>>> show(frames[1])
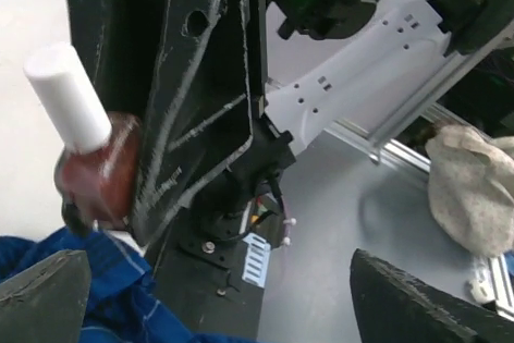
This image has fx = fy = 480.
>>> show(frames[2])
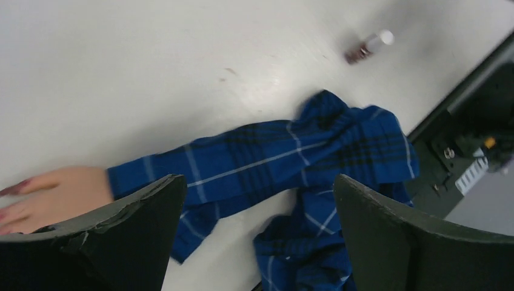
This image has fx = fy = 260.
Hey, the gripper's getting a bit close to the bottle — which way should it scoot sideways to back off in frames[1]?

Right.

